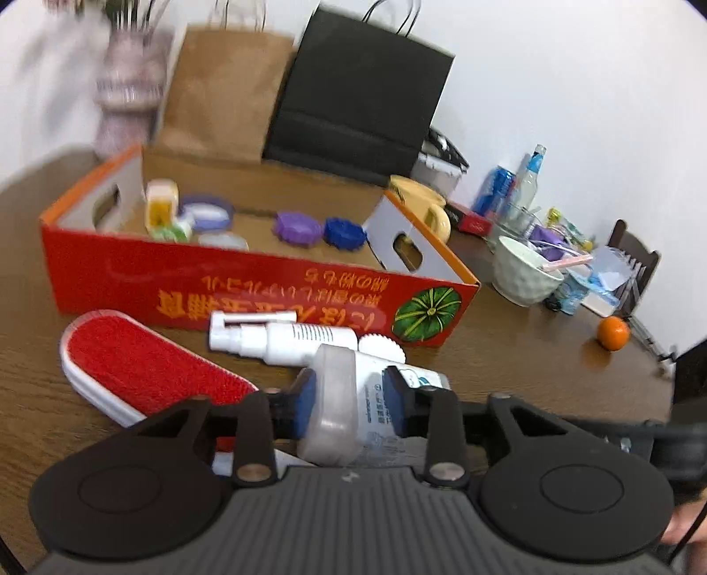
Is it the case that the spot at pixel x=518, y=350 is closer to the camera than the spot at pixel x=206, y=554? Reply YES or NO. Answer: NO
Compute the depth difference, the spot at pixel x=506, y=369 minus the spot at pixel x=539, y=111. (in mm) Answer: Approximately -324 millimeters.
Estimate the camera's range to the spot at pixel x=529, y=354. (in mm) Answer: 343 millimeters from the camera.
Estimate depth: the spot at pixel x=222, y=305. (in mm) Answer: It's roughly 203 millimeters from the lens.
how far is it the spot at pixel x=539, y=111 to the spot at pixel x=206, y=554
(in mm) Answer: About 910 millimeters.
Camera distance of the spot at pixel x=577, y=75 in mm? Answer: Estimated at 566 millimeters.
